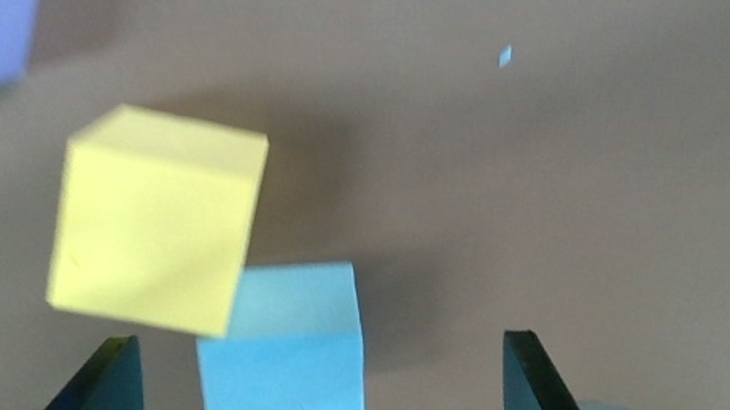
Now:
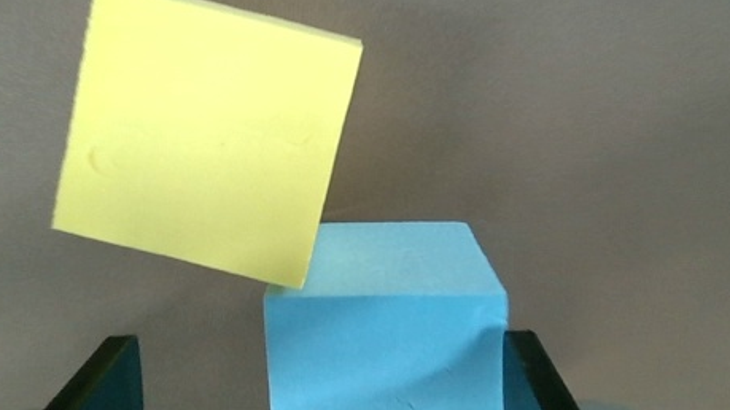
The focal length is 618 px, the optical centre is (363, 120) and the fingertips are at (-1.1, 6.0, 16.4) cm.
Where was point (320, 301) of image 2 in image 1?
[236, 343]
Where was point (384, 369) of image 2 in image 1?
[283, 385]
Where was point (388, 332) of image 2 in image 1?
[285, 361]
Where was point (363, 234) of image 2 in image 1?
[273, 279]
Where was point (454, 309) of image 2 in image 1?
[325, 339]
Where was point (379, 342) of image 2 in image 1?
[277, 365]
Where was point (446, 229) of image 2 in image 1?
[334, 272]
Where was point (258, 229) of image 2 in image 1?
[191, 298]
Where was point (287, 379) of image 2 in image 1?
[216, 394]
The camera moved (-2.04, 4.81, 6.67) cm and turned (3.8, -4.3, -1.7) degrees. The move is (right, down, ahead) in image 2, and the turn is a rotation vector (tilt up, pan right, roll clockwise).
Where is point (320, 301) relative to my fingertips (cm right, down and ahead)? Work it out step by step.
In image 1: (236, 343)
Lens distortion: small
Corrected for the turn = (236, 343) rotated by (-3.8, 4.3, 1.7) degrees = (274, 384)
Shift in y = 384 - 301 = 83 px
Pixels from centre = 384 - 120 = 264 px
Depth = (focal length * move down - pixels from centre * move ahead) / shift = (618 * 4.81 - 264 * 6.67) / 83 = (2972.58 - 1760.88) / 83 = 1211.7 / 83 = 14.6 cm
Right of the camera = (x - centre x) * depth / focal length = (320 - 363) * 14.6 / 618 = -1.0 cm
Down from the camera = (y - centre y) * depth / focal length = (301 - 120) * 14.6 / 618 = 4.3 cm
Offset = (right, down, depth) - fingertips = (-1.0, 4.3, 14.6) - (-1.1, 6.0, 16.4) = (0.1, -1.7, -1.8) cm
Between the fingers? no
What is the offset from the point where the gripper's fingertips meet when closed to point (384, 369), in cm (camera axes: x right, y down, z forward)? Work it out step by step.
In image 1: (283, 385)
Lens distortion: small
Corrected for the turn = (283, 385) rotated by (-3.8, 4.3, 1.7) degrees = (319, 431)
Shift in x = 319 - 384 = -65 px
Pixels from centre = 319 - 363 = -44 px
Depth = (focal length * move right - pixels from centre * move ahead) / shift = (618 * (-2.04) - (-44) * 6.67) / (-65) = (-1260.72 - (-293.48)) / (-65) = -967.24 / (-65) = 14.9 cm
Right of the camera = (x - centre x) * depth / focal length = (384 - 363) * 14.9 / 618 = 0.5 cm
Down from the camera = (y - centre y) * depth / focal length = (369 - 120) * 14.9 / 618 = 6.0 cm
Offset = (right, down, depth) - fingertips = (0.5, 6.0, 14.9) - (-1.1, 6.0, 16.4) = (1.6, 0.0, -1.5) cm
Between the fingers? yes
